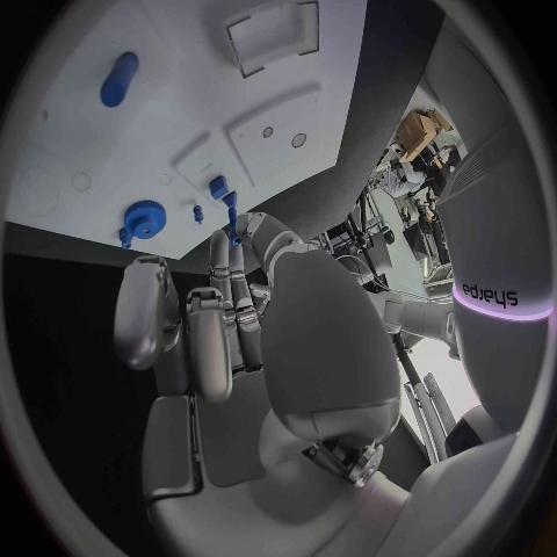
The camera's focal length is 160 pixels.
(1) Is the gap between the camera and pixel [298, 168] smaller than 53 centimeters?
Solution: yes
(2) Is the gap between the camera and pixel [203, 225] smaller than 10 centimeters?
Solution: no
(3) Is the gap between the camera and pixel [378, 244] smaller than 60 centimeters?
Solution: no
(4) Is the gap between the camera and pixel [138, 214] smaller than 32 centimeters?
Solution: yes
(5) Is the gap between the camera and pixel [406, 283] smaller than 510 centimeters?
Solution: yes
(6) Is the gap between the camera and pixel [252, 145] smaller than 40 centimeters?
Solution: yes
